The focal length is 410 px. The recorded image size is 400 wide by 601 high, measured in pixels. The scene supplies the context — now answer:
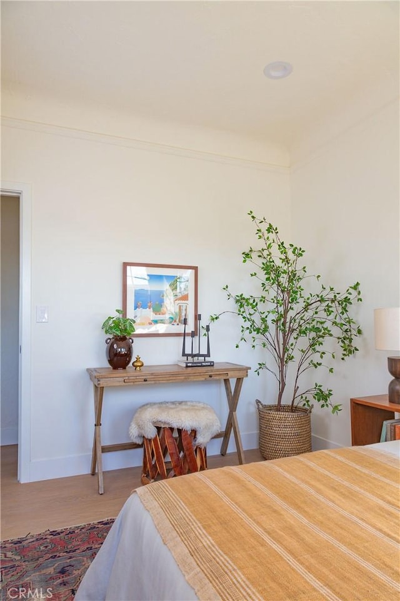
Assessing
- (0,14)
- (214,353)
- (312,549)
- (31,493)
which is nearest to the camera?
(312,549)

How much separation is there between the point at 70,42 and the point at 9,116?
84cm

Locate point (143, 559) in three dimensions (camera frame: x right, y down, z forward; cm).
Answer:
(-15, 67, 106)

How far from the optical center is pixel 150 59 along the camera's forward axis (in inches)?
102

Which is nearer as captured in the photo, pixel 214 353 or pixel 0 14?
pixel 0 14

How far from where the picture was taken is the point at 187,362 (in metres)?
3.15

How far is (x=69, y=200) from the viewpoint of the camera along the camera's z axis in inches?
123

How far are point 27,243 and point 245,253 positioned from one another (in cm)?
170

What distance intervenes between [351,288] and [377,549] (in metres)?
2.38

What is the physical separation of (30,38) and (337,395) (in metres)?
3.23

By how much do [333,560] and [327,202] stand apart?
9.83ft

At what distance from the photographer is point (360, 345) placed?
3.05 meters

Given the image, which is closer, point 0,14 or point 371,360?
point 0,14

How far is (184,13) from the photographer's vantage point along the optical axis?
2.19 meters

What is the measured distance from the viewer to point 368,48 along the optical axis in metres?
2.49

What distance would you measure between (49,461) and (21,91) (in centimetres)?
268

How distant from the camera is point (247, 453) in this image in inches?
139

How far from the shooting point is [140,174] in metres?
3.37

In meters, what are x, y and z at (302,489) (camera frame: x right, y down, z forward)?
(0.31, 0.57, 1.23)

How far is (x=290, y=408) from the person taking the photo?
3.39 meters

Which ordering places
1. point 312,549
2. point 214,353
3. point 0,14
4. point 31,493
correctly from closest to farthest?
point 312,549
point 0,14
point 31,493
point 214,353

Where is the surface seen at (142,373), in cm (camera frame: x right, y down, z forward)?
(-40, 50, 283)

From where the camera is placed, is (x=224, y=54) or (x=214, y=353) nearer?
(x=224, y=54)
